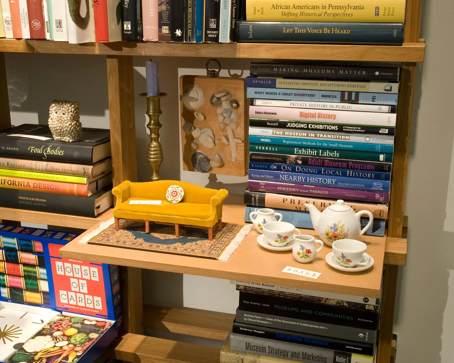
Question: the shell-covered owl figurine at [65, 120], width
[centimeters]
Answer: About 5.3cm across.

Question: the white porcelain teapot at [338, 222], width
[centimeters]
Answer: About 9.1cm across.

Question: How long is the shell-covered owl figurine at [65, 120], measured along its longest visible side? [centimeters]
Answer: Approximately 7.5cm.

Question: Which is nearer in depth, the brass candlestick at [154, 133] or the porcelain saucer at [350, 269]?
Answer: Closer: the porcelain saucer

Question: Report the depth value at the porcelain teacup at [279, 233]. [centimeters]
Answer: The camera is 116.3cm from the porcelain teacup at [279, 233].

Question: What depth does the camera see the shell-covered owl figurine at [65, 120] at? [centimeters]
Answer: The camera is 132.2cm from the shell-covered owl figurine at [65, 120].

